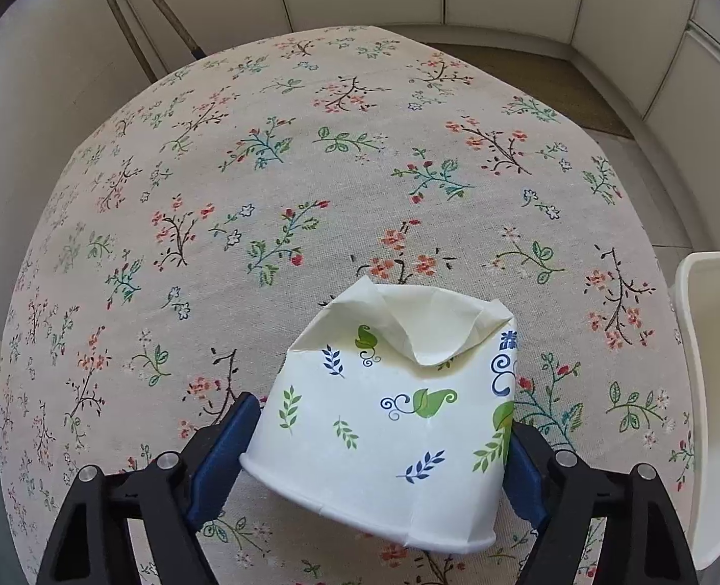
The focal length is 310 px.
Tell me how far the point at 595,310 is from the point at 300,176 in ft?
0.558

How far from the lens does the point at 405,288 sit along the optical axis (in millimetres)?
103

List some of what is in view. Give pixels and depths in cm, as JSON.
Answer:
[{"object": "cloth", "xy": [271, 180], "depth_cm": 17.1}, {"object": "crushed paper cup", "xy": [399, 415], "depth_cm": 8.7}]

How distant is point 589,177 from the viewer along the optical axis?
0.488 feet

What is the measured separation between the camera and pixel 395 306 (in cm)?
10.2

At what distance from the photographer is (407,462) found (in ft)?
0.255

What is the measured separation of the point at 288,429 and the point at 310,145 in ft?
0.525

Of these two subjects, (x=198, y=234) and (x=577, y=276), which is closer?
(x=577, y=276)

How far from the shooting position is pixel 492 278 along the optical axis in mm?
132

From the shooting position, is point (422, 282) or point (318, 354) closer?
point (318, 354)

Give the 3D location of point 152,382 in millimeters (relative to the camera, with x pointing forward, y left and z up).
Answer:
(135, 110, -45)

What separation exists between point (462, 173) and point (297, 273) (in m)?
0.102

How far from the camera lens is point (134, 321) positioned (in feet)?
0.495

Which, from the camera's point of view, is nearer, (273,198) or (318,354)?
(318,354)

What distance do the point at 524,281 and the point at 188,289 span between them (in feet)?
0.554

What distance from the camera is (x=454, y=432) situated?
8.0cm

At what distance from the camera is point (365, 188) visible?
16.0cm

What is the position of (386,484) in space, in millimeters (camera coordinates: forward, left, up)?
(74, -7, -52)
